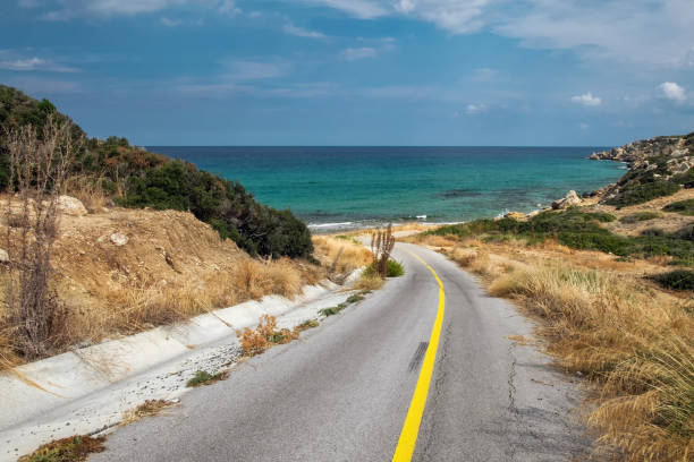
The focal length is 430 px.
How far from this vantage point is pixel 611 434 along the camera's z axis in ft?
12.9

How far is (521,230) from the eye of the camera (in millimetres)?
37094

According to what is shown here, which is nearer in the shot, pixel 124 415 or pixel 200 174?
pixel 124 415

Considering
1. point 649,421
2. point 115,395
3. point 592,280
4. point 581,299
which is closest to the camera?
point 649,421

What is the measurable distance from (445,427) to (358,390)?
1.26 meters

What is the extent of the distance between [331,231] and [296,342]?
42.6 metres

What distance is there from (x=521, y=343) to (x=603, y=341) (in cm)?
137

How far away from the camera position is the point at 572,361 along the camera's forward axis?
6.22 meters

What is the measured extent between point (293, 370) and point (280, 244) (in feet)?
31.0

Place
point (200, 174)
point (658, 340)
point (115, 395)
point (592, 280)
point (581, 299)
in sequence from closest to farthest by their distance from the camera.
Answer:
1. point (115, 395)
2. point (658, 340)
3. point (581, 299)
4. point (592, 280)
5. point (200, 174)

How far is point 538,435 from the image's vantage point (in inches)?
160

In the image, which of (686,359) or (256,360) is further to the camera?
(256,360)

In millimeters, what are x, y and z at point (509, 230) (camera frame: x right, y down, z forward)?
(14359, -50, 38188)

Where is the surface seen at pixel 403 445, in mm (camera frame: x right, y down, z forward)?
(506, 1936, 3898)

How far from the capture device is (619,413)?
14.1 ft

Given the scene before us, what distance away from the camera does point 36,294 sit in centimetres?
546

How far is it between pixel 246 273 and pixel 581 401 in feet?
25.3

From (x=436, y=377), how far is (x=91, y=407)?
13.3ft

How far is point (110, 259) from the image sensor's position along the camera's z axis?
27.9ft

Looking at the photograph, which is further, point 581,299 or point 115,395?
point 581,299

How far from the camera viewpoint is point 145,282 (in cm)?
850

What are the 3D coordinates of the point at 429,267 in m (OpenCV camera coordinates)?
(4.32, 1.94, 22.77)

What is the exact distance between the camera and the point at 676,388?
4301 mm
